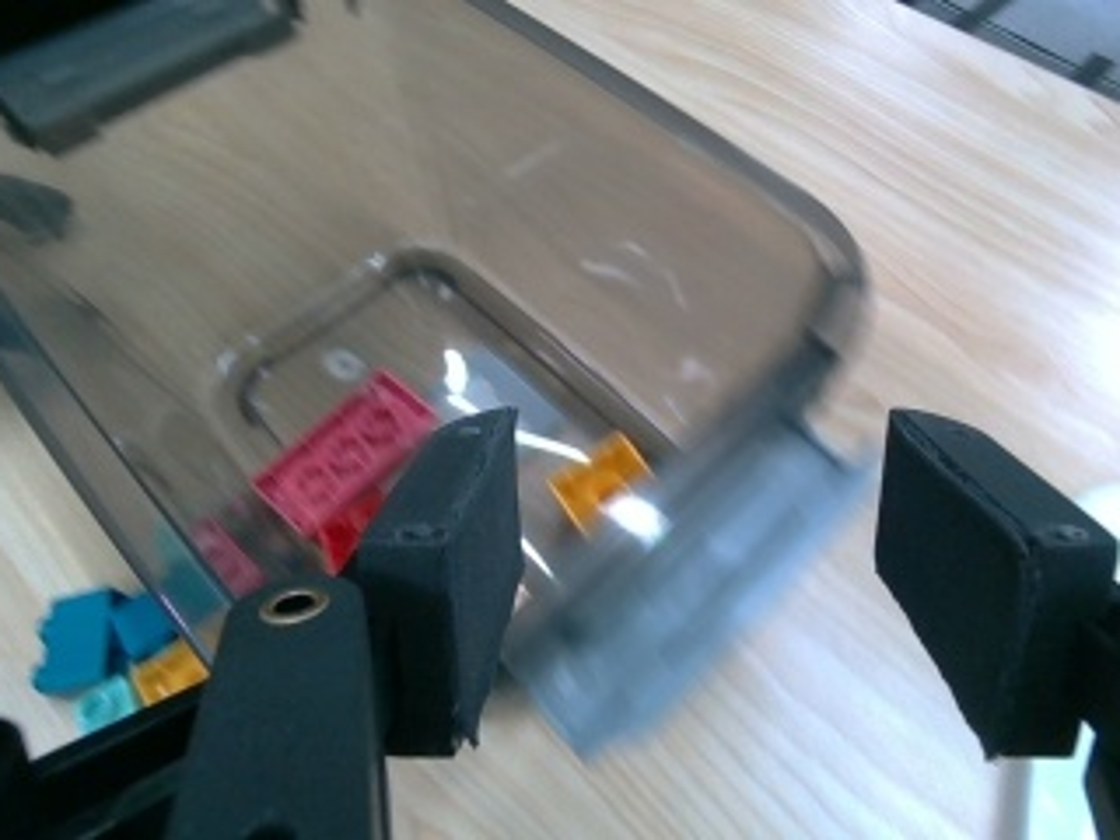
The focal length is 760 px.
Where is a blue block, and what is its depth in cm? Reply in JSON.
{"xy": [75, 635], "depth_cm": 24.8}
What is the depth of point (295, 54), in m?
0.272
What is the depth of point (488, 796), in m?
0.236
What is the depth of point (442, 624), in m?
0.073
